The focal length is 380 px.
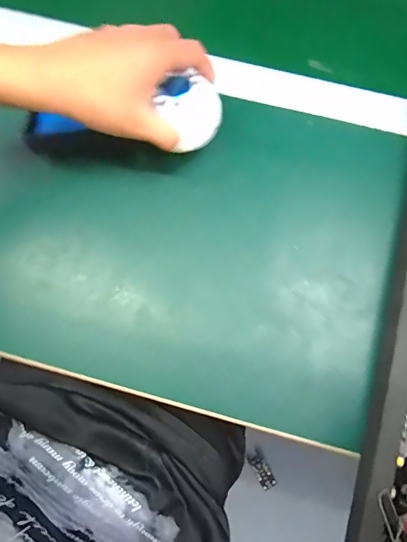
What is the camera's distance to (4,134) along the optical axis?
364mm

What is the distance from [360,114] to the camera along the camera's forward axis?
0.37 m

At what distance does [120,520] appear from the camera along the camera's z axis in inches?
15.09

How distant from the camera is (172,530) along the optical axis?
0.41 m

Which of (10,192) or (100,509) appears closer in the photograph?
(100,509)

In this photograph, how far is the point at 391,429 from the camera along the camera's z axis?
301 mm

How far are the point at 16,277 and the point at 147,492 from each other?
12.17 inches

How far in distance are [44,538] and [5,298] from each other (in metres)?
0.32

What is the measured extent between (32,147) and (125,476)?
1.138ft

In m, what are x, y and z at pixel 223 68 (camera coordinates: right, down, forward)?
(0.020, -0.201, 0.375)

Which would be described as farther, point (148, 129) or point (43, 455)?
point (43, 455)

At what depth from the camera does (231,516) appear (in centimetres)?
96.3

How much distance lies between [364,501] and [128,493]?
24.5 centimetres

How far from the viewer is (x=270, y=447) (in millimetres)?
967

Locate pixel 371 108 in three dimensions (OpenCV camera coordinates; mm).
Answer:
(165, -160, 372)

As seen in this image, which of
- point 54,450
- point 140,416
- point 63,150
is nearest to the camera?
point 63,150

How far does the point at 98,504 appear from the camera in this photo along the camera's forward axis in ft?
1.26

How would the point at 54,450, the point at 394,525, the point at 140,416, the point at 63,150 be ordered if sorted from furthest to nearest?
the point at 140,416, the point at 54,450, the point at 63,150, the point at 394,525

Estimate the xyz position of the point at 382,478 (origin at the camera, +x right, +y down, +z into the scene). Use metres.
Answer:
(0.139, 0.160, 0.292)

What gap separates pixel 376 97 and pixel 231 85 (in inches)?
5.68

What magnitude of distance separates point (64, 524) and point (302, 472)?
769mm

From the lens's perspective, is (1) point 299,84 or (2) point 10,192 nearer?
(1) point 299,84

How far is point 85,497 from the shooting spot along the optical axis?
0.38 metres
